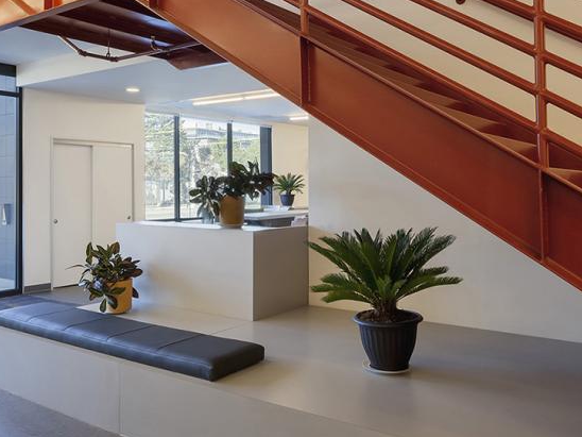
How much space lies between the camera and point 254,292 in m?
4.95

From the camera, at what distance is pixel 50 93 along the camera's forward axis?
8553 millimetres

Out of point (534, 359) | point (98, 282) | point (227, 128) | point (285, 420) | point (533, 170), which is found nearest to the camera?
point (533, 170)

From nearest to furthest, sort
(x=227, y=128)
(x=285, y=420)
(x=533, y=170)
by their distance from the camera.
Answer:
(x=533, y=170) < (x=285, y=420) < (x=227, y=128)

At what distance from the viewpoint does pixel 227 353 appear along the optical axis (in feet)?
11.6

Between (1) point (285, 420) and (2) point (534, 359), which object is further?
(2) point (534, 359)

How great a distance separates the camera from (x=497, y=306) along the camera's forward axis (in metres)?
4.61

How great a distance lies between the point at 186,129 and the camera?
38.1 feet

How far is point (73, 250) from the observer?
9006 millimetres

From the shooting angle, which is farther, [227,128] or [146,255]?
[227,128]

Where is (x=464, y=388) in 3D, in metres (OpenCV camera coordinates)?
(0.95, 0.92, 3.32)

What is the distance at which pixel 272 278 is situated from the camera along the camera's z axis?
5119mm

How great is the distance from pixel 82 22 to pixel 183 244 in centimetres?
211

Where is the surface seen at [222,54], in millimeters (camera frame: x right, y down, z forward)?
(-410, -979, 3501)

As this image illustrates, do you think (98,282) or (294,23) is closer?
(294,23)

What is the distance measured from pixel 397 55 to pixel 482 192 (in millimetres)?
744

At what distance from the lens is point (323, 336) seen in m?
4.42

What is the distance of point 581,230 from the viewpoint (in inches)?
93.1

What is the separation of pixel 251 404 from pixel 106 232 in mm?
6849

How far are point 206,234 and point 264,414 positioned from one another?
2.28 metres

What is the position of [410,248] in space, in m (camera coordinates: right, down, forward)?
(0.71, 0.17, 3.56)

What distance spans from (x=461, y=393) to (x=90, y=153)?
7487 millimetres

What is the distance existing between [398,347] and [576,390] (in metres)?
0.96
